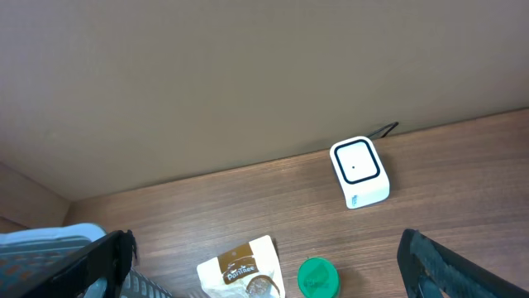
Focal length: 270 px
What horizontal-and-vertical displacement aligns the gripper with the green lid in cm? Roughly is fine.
9 cm right, then 30 cm down.
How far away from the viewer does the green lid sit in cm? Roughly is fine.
42 cm.
